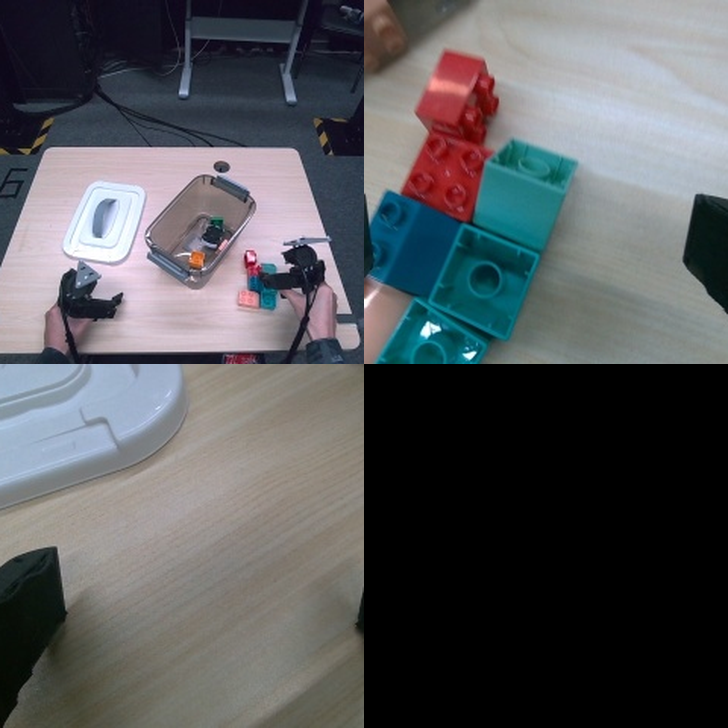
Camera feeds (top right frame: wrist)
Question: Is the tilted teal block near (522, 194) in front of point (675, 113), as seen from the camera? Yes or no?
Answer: yes

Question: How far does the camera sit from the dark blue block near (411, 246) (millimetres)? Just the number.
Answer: 116

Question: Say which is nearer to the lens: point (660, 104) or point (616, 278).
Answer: point (616, 278)

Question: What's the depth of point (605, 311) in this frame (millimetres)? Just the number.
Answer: 137

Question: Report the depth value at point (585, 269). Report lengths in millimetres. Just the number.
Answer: 142

